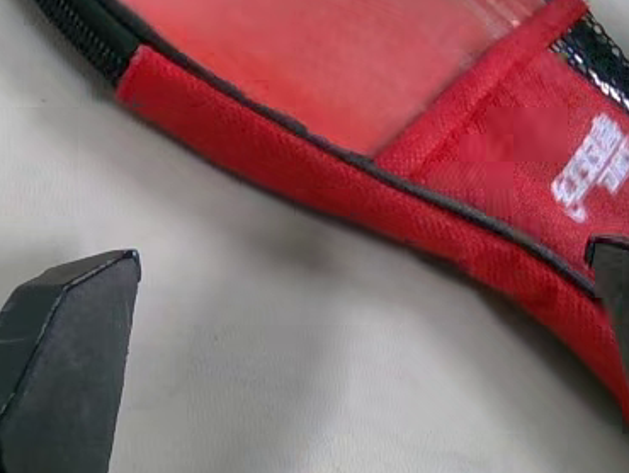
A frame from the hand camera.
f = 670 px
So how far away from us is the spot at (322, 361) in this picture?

5.2 inches

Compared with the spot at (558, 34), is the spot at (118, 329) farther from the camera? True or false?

False

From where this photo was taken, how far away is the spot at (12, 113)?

5.0 inches

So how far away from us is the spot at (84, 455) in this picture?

3.1 inches

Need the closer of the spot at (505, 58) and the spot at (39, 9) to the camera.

The spot at (39, 9)

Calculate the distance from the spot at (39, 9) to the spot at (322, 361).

3.7 inches

